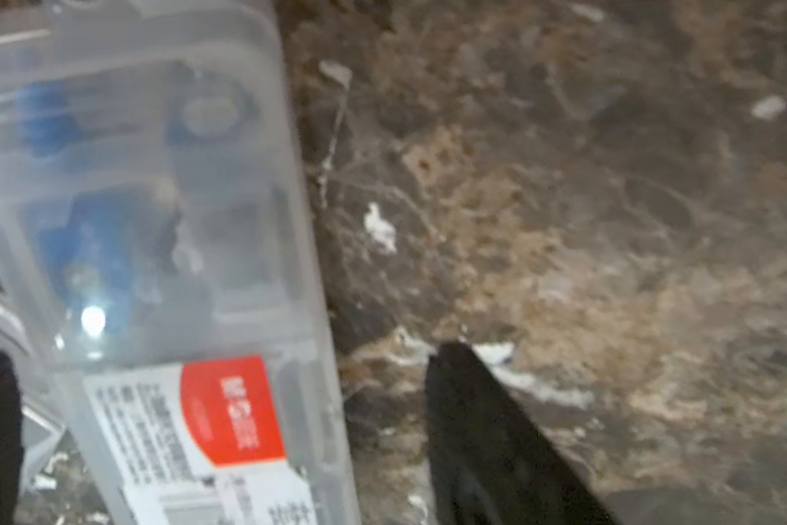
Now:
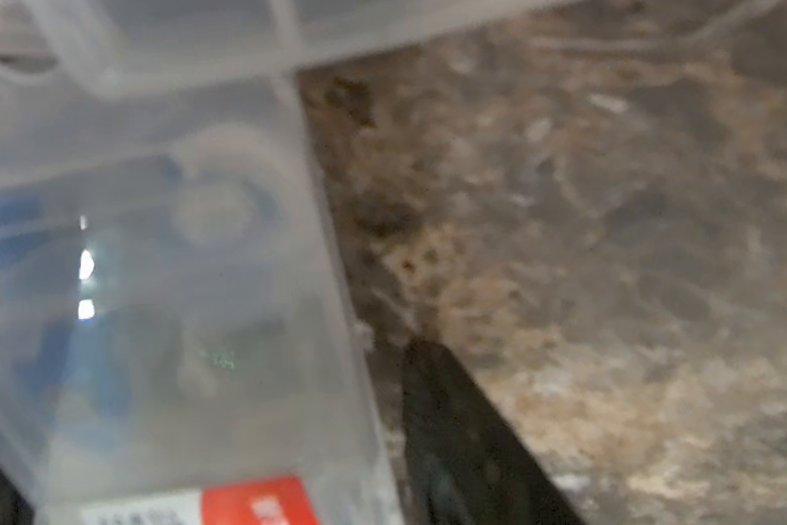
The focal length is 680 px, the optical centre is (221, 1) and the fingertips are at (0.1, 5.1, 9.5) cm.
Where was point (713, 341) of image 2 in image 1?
[697, 249]
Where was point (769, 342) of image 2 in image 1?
[748, 252]
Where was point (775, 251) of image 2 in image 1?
[744, 158]
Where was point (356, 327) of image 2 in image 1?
[378, 226]
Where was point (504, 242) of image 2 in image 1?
[507, 144]
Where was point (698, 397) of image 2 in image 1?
[688, 308]
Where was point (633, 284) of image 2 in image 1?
[620, 188]
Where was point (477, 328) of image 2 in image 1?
[485, 230]
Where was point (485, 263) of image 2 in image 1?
[490, 163]
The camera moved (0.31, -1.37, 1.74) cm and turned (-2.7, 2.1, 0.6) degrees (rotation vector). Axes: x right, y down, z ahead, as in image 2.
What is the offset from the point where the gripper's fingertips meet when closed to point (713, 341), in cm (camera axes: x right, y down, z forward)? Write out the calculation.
Same point in image 1: (697, 249)
Lens distortion: small
Without the rotation = (697, 249) rotated by (2.7, -2.1, -0.6) degrees = (656, 203)
Disparity in y = 203 - 341 = -138 px
Pixels from centre = 203 - 1 = 202 px
Depth = (focal length · move down - pixels from centre · move ahead) / disparity = (680 · (-1.37) - 202 · 1.74) / (-138) = (-931.6 - 351.48) / (-138) = -1283.08 / (-138) = 9.3 cm
Right of the camera ≈ 6.7 cm
Down from the camera ≈ 4.3 cm
Offset = (right, down, depth) - fingertips = (6.7, 4.3, 9.3) - (0.1, 5.1, 9.5) = (6.6, -0.8, -0.2) cm
Is that point where the fingertips would close? no
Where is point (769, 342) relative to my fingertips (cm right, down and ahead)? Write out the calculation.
Same point in image 1: (748, 252)
Lens distortion: small
Without the rotation = (748, 252) rotated by (2.7, -2.1, -0.6) degrees = (704, 205)
Disparity in y = 205 - 342 = -137 px
Pixels from centre = 205 - 1 = 204 px
Depth = (focal length · move down - pixels from centre · move ahead) / disparity = (680 · (-1.37) - 204 · 1.74) / (-137) = (-931.6 - 354.96) / (-137) = -1286.56 / (-137) = 9.4 cm
Right of the camera ≈ 7.6 cm
Down from the camera ≈ 4.4 cm
Offset = (right, down, depth) - fingertips = (7.6, 4.4, 9.4) - (0.1, 5.1, 9.5) = (7.5, -0.7, -0.1) cm
Is that point where the fingertips would close? no
